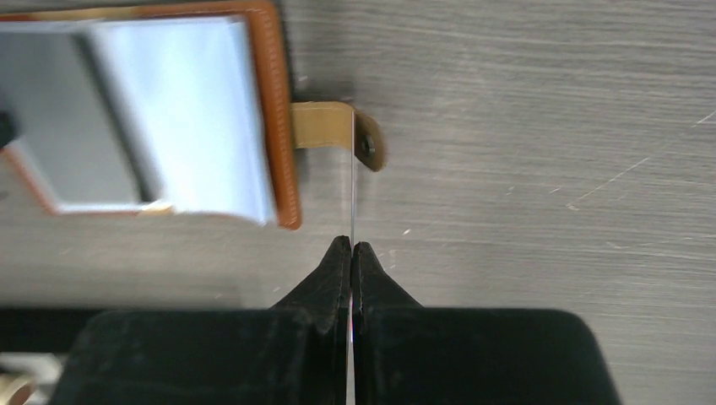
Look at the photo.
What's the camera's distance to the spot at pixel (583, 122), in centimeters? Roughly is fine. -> 18 cm.
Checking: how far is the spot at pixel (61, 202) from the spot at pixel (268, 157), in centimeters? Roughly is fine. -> 13 cm.
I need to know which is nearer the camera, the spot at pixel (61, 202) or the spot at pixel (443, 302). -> The spot at pixel (61, 202).
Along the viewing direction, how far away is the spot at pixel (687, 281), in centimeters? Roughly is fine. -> 25 cm.
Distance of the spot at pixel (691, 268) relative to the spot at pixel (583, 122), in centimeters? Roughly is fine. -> 15 cm.
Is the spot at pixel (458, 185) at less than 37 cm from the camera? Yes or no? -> Yes.
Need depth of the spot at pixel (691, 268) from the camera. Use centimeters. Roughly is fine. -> 24 cm.
